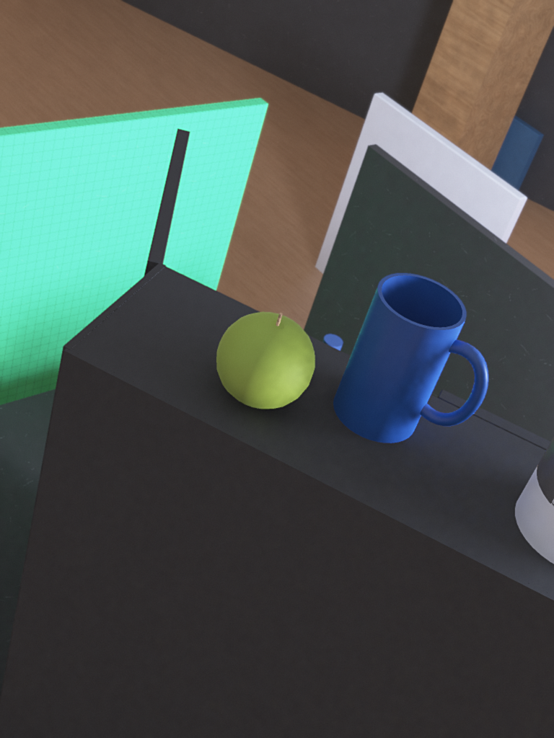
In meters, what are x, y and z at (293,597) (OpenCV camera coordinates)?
(0.013, 0.177, 0.838)

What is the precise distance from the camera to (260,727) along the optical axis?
0.935 metres

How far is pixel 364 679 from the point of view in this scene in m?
0.852

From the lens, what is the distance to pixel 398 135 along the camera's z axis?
3.446m

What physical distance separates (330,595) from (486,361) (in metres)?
0.999

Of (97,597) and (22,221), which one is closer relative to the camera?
(97,597)

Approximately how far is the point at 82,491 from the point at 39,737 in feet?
1.152

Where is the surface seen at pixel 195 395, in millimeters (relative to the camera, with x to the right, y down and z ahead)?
(-61, 20, 805)

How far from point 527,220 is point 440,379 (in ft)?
9.737

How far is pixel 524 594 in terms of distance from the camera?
0.745m

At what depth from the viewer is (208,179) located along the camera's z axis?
1.819 metres

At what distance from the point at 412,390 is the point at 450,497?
0.272 feet

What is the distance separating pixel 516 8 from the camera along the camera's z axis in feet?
13.299

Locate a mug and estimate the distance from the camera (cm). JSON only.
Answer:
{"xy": [405, 360], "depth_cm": 77.0}

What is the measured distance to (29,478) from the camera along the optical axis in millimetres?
1538

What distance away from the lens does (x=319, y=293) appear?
2019 mm

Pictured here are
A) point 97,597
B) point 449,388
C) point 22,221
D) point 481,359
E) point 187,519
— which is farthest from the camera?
point 449,388

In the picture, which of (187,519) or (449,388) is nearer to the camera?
(187,519)
